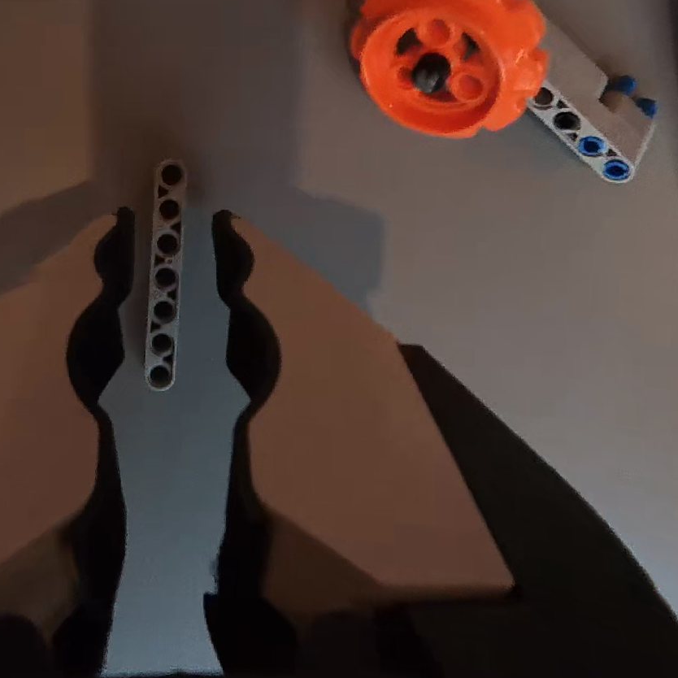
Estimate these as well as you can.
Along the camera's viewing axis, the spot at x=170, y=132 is 6 in out.
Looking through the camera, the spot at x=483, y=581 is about 3 in away.
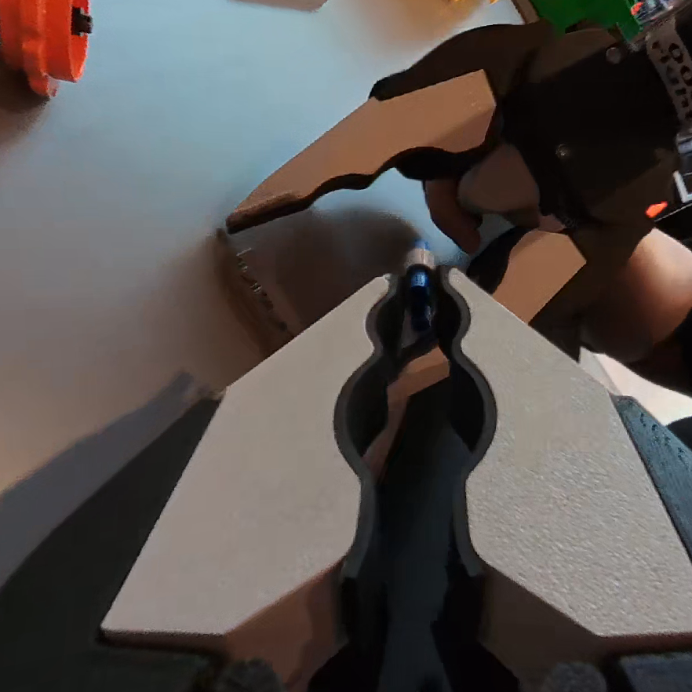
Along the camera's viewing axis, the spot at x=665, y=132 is 9 in out.
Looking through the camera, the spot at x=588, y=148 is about 9 in away.
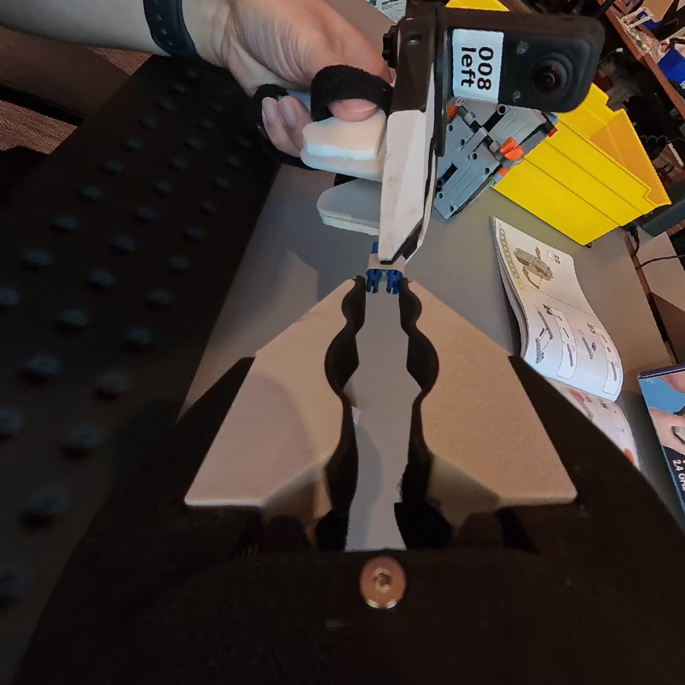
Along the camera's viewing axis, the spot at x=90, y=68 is 14 in out.
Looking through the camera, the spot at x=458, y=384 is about 3 in away.
